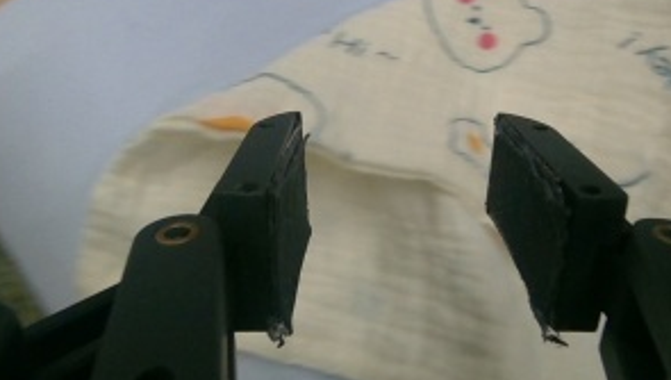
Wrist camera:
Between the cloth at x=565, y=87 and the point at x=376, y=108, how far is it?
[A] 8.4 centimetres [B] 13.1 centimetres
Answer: A
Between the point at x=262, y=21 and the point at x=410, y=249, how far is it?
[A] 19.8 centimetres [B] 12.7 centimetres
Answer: B
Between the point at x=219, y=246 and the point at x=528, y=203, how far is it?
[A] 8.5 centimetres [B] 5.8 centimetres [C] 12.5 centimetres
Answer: B
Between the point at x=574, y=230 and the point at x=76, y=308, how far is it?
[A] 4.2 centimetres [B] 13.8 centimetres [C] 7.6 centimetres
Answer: C
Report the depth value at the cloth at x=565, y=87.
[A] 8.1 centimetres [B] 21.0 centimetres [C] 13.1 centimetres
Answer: B
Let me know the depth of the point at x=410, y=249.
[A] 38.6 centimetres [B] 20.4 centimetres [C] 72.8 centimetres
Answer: B
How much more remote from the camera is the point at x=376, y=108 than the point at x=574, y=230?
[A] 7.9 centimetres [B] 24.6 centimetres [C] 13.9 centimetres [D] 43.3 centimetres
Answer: C
